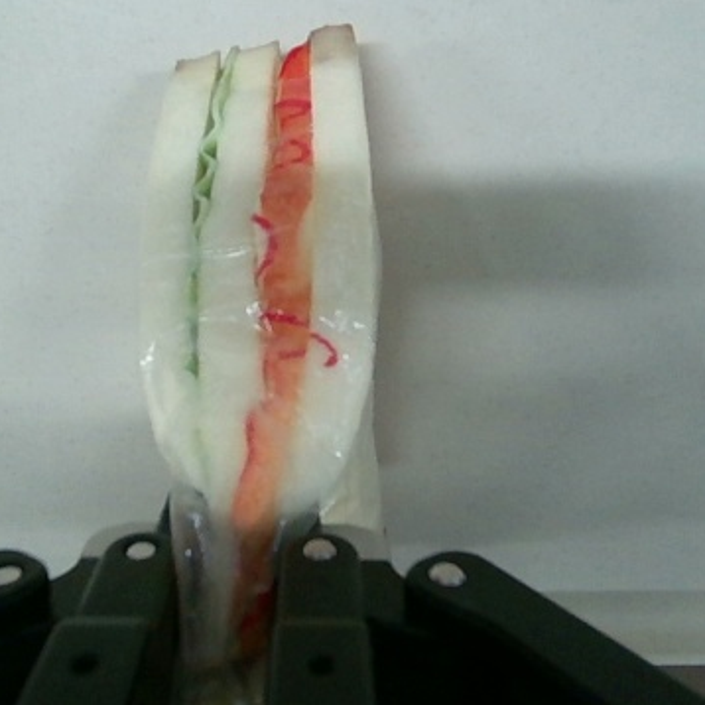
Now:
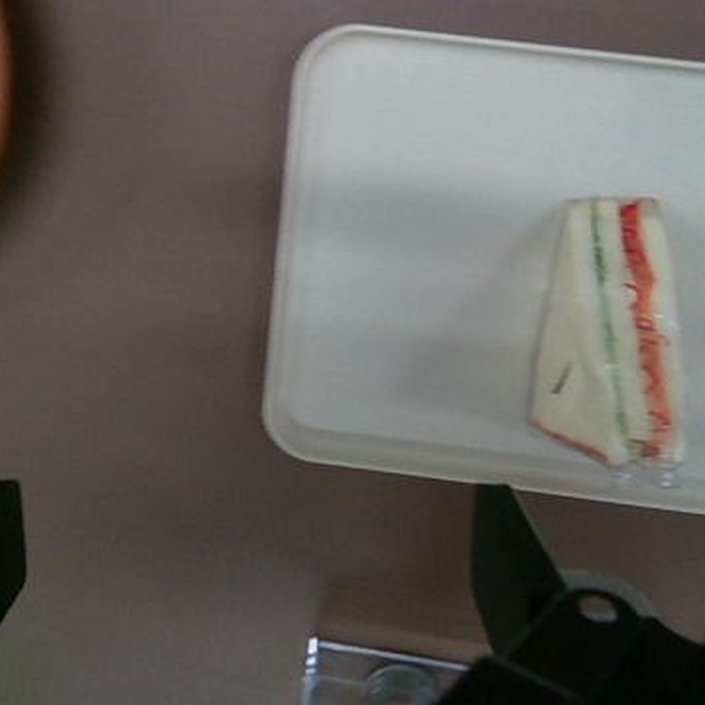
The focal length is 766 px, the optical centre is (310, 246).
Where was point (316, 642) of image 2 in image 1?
out of view
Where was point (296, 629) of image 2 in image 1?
out of view
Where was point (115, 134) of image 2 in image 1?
out of view
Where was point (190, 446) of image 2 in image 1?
out of view
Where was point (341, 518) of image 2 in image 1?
out of view
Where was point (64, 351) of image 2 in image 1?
out of view
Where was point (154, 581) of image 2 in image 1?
out of view
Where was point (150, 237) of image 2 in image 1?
out of view
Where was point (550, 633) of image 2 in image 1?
on the gripper
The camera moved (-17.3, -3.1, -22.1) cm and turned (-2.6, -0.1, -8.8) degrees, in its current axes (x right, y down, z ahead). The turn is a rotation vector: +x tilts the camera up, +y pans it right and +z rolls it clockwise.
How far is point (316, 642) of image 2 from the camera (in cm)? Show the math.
In image 1: out of view, so can't triangulate
Depth ≈ 52.4 cm
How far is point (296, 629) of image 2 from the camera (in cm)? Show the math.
In image 1: out of view, so can't triangulate
Depth ≈ 52.6 cm
